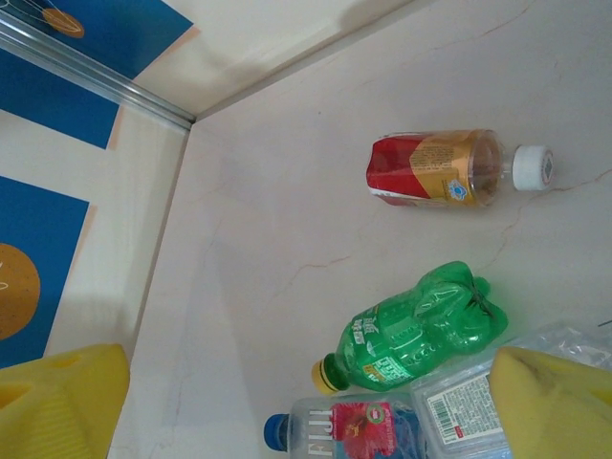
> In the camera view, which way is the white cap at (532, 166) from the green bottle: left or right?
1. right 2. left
1
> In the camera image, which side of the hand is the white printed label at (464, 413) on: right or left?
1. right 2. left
1
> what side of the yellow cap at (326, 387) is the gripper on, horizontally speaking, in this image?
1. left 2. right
1
